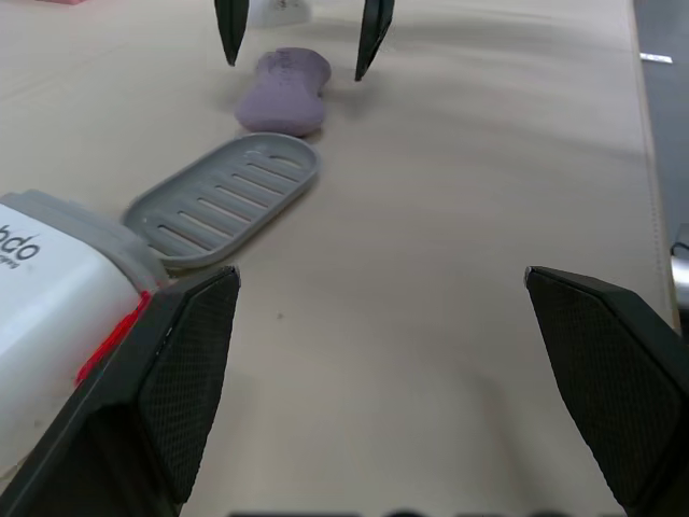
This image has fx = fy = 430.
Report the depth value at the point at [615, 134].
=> 0.221 meters
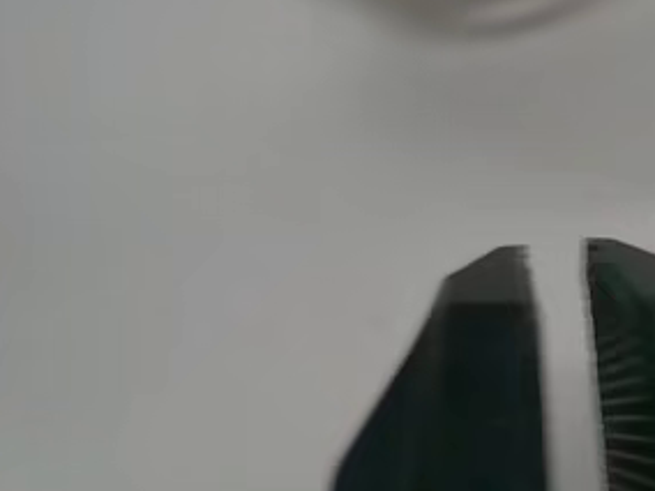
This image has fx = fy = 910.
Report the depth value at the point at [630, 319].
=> 0.073 meters
